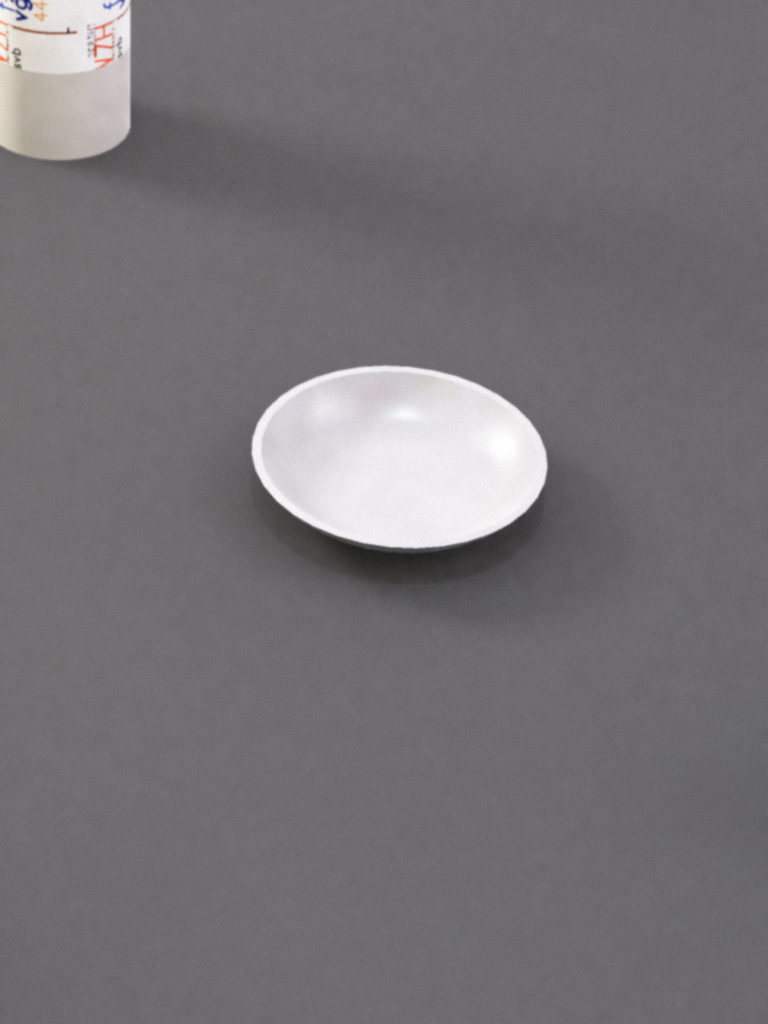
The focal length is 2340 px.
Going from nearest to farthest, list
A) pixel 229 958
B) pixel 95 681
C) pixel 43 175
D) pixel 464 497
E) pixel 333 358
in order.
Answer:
pixel 229 958 → pixel 95 681 → pixel 464 497 → pixel 333 358 → pixel 43 175

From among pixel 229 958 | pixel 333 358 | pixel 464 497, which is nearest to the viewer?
pixel 229 958

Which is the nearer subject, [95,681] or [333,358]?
[95,681]

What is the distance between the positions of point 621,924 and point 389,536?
175mm

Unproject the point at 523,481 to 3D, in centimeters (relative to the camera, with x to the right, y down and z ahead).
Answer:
(4.8, -1.0, 79.8)

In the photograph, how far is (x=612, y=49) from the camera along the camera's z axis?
3.523 ft

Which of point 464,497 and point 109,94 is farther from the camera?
point 109,94

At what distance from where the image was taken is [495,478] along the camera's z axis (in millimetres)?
810

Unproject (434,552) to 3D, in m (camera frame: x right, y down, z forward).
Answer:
(0.017, 0.014, 0.786)

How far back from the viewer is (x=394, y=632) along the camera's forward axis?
75.4 cm

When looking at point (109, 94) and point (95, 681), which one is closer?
point (95, 681)

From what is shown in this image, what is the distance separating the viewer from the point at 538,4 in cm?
110.4

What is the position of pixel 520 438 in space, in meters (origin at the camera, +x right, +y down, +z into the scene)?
(0.047, -0.026, 0.813)

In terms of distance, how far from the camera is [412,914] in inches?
26.06

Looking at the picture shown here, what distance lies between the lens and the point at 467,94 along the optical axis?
1032 mm

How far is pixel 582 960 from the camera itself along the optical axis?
653 millimetres

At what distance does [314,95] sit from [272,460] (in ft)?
0.91

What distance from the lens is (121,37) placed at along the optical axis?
0.95m

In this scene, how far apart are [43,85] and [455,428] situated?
0.805 ft

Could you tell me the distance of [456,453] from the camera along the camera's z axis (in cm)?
82.2

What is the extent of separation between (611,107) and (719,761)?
1.326 ft

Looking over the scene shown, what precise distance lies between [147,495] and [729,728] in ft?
0.70
